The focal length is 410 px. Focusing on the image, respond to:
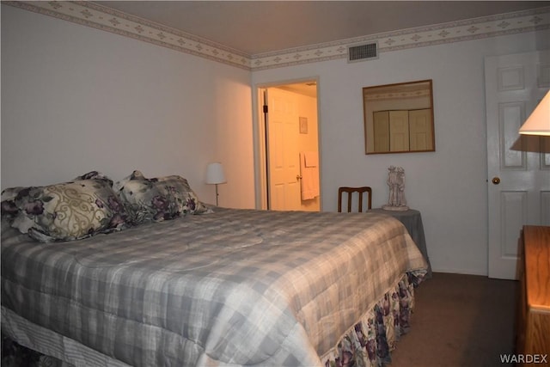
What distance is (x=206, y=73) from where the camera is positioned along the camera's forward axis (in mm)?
4234

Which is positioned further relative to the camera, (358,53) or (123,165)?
(358,53)

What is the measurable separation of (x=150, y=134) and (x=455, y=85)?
2.87m

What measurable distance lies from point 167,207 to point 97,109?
0.99m

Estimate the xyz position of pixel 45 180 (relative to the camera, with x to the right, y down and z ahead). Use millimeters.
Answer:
(-1554, -17, 2795)

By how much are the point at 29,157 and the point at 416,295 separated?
119 inches

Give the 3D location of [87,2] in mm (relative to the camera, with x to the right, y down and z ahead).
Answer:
(-1406, -1357, 3084)

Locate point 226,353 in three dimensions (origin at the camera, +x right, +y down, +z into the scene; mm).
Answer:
(-155, 544, 1317)

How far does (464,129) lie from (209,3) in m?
2.58

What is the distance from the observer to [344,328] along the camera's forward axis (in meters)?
1.80

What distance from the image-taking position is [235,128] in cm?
467

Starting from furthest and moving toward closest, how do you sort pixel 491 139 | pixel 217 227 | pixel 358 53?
pixel 358 53 > pixel 491 139 > pixel 217 227

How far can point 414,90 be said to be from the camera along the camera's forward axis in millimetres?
4109

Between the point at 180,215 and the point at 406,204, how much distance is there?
7.43ft

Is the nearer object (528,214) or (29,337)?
(29,337)

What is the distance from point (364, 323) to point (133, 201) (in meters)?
1.68

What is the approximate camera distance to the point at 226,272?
1516 millimetres

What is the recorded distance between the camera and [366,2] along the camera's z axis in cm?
332

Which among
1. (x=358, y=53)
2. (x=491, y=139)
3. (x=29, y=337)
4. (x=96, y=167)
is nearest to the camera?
(x=29, y=337)

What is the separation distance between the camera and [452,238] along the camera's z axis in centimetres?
400

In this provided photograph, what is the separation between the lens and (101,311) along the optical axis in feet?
5.46

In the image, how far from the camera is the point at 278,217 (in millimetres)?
2963

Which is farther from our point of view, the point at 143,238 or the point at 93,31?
the point at 93,31
